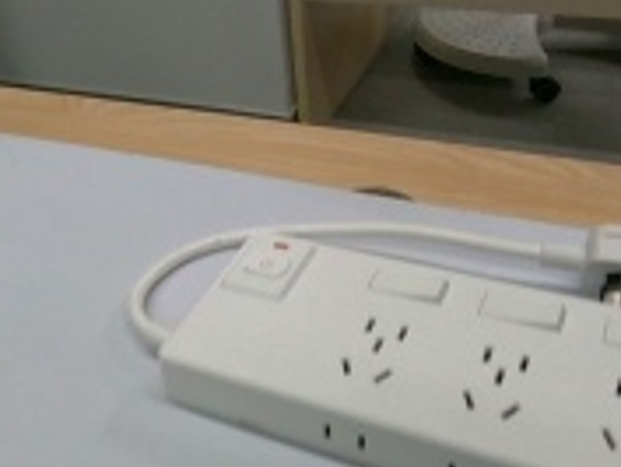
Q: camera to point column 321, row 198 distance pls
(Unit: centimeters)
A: 41.0 centimeters
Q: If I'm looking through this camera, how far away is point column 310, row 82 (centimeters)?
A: 166.7 centimeters
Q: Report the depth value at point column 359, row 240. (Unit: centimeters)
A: 37.2 centimeters
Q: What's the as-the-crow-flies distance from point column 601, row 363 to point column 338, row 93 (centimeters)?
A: 163.0 centimeters
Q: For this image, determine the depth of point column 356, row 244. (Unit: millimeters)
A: 372 millimeters
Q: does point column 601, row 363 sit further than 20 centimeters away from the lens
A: Yep
